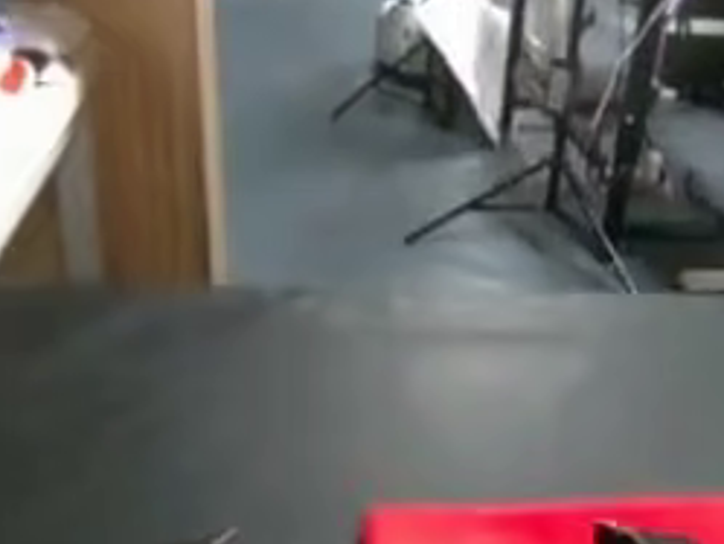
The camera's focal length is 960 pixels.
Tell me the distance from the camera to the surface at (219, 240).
roughly 102.8 cm
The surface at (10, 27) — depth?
roughly 93.9 cm
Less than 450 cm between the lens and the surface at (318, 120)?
yep
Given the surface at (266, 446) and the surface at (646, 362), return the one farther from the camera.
the surface at (646, 362)
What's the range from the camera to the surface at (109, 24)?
roughly 112.8 cm
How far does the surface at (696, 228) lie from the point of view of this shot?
roughly 262.8 cm
